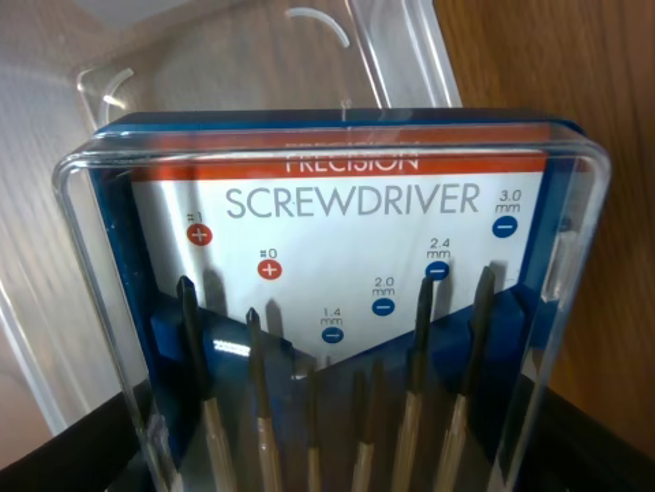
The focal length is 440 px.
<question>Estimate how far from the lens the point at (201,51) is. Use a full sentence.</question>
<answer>The camera is separated from the point at (201,51) by 9.5 inches.</answer>
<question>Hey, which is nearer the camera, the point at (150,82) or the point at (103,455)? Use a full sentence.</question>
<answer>Of the point at (150,82) and the point at (103,455), the lower depth value goes to the point at (103,455).</answer>
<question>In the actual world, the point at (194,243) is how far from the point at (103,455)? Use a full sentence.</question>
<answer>The point at (194,243) and the point at (103,455) are 1.4 inches apart.</answer>
